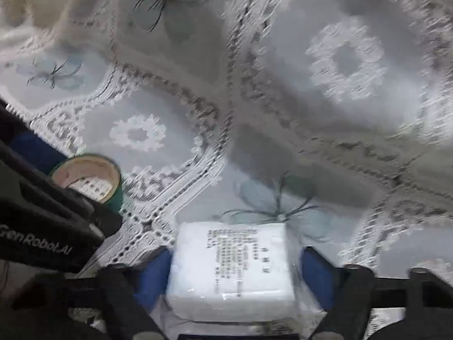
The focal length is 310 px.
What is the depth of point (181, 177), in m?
0.186
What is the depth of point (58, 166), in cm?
14.7
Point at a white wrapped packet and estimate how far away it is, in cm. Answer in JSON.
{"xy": [232, 270], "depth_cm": 11.9}
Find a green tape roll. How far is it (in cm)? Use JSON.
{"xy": [91, 179], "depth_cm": 14.8}
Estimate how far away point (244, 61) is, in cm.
15.6
